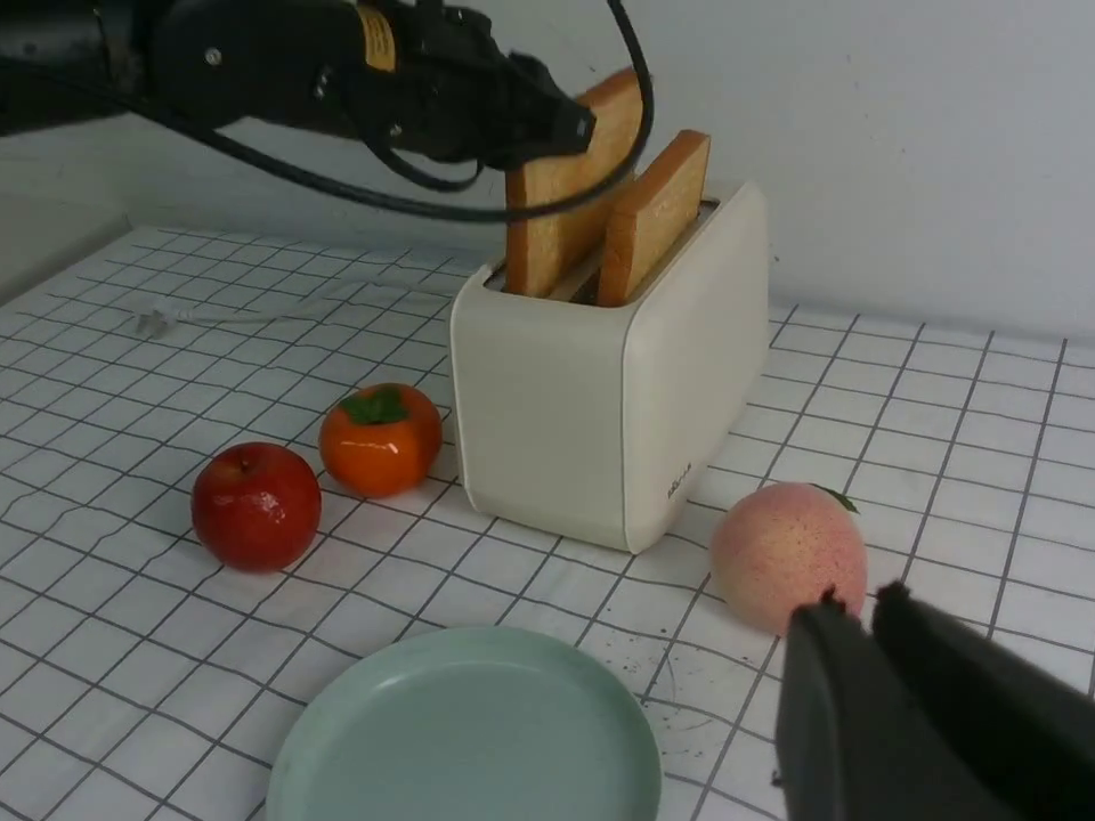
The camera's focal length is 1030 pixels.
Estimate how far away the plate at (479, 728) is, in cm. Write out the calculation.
Physical span: about 17.7 cm
Opposite edges: (297, 724), (647, 724)
Span in the image = 647 - 297 = 350 px
Distance = focal length * physical span / span in the image = 1030 * 17.7 / 350 = 52.1 cm
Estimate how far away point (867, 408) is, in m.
0.709
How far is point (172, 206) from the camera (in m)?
1.236
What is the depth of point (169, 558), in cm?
69.0
